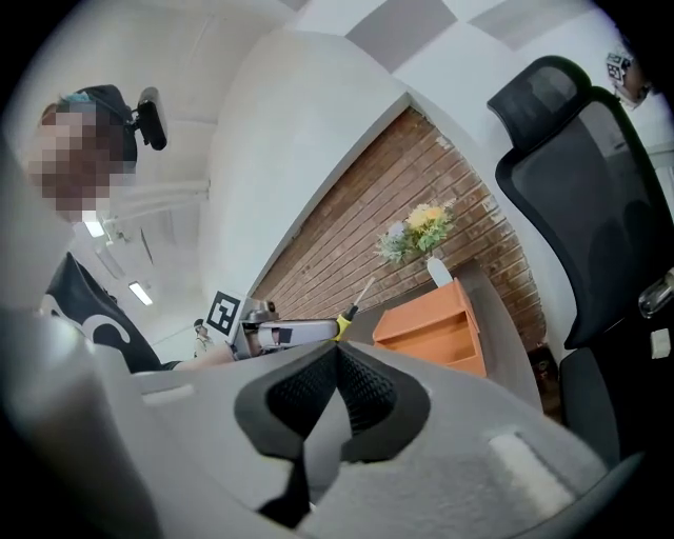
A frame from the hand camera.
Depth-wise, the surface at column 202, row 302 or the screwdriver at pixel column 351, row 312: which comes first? the screwdriver at pixel column 351, row 312
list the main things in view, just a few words office chair, orange box, flowers, screwdriver, gripper, person
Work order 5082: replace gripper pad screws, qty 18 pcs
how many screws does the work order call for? 18 pcs
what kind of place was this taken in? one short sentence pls It's an indoor room with white walls and a section of brick wall.
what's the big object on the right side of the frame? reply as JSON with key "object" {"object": "black mesh office chair"}
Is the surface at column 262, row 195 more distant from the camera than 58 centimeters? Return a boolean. true
